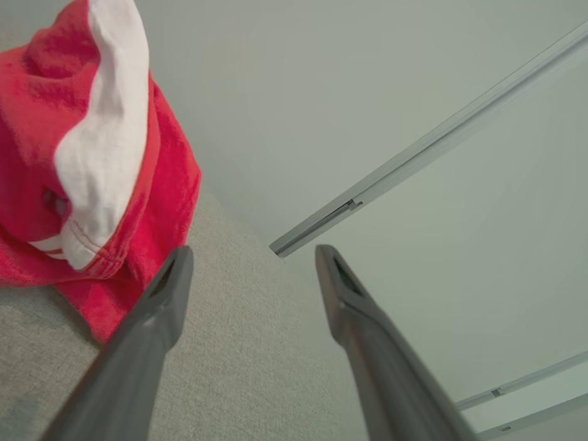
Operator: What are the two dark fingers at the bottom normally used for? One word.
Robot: Gripping
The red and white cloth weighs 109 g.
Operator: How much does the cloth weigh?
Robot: 109 g
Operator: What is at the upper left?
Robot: Red and white cloth
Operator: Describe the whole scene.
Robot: A crumpled red cloth with a white band lies on a grey, fabric-like surface at the left. Two dark gripper fingers reach in from the bottom, and pale, smooth panels with metallic-looking strips fill the right side.
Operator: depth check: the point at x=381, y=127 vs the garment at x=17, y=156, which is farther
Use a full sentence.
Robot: From the camera's viewpoint, the farther of the point at x=381, y=127 and the garment at x=17, y=156 is the point at x=381, y=127.
